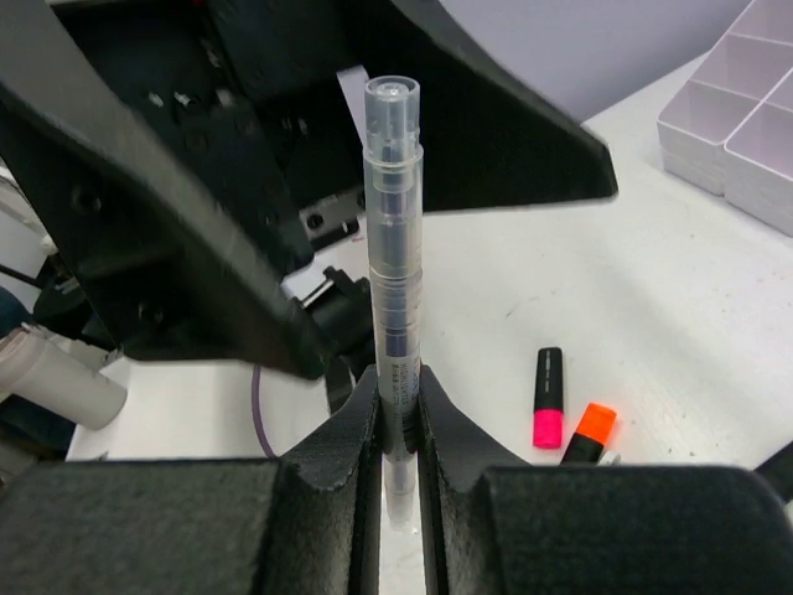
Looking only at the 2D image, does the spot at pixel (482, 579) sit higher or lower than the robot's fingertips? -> lower
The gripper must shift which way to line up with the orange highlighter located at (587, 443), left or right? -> right
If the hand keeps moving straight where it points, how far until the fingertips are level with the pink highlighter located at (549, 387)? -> 0.154 m
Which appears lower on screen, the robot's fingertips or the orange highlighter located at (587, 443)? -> the orange highlighter located at (587, 443)
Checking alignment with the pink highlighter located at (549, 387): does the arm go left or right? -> right
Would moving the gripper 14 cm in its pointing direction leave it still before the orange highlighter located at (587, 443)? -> nope
